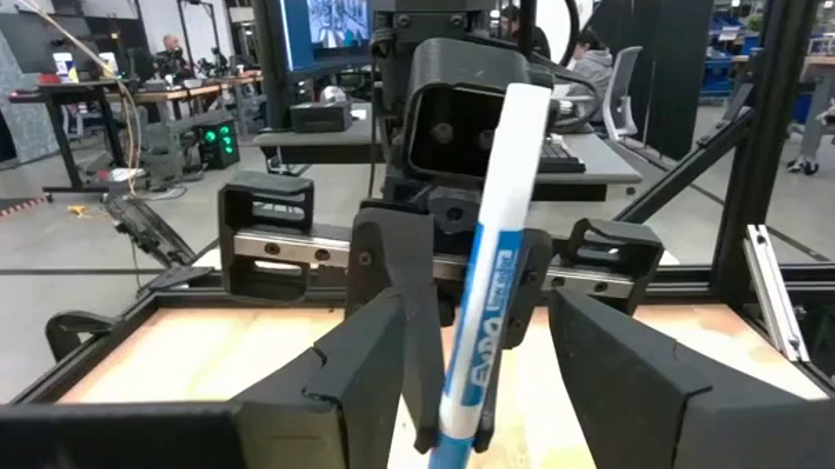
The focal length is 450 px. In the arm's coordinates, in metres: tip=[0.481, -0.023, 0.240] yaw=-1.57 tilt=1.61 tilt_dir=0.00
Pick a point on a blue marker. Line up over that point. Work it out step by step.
Blue marker: at (519, 135)
Where the gripper would land: (473, 417)
Error right in the picture: about 0.012 m
Error up in the picture: about 0.012 m
Picture right, in the arm's axes = (cos(yaw), sin(yaw)) = (cos(-1.57), sin(-1.57)) = (0.001, -1.000)
Picture up, in the arm's axes = (-sin(yaw), cos(yaw)) = (1.000, 0.001)
Move = error right * picture right + error up * picture up = 0.012 * (0.001, -1.000) + 0.012 * (1.000, 0.001) = (0.012, -0.012) m
Goal = tip + move = (0.481, -0.023) + (0.012, -0.012) = (0.493, -0.035) m
Length of the move = sqrt(0.012^2 + (-0.012)^2) = 0.017 m
Lined up before moving (within 0.02 m)? 0.017 < 0.02, so yes
